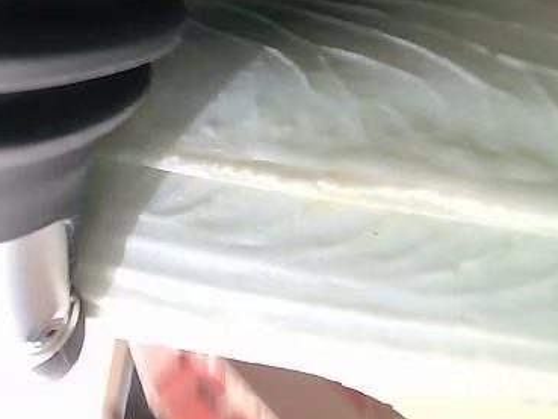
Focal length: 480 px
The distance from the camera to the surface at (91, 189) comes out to 8.5 cm.
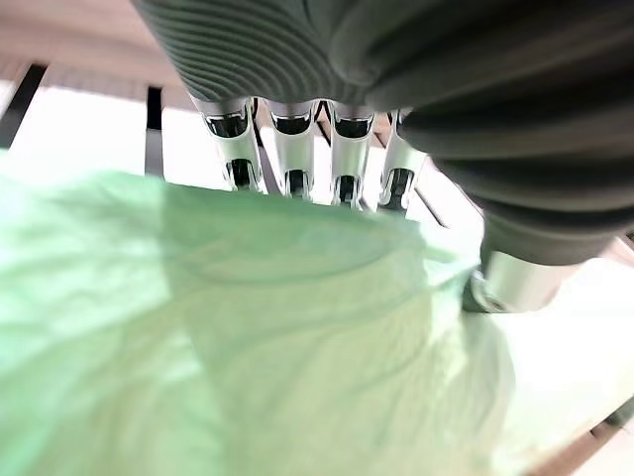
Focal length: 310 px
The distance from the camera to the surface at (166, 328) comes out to 10.5 cm.
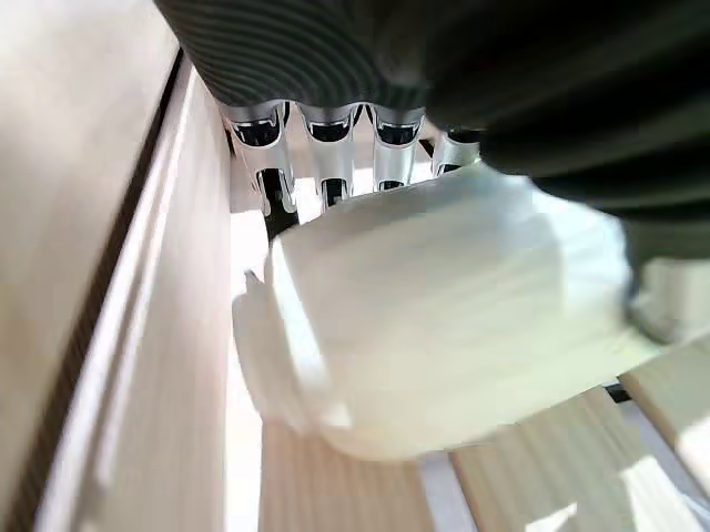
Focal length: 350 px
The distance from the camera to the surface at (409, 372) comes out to 9.5 cm.
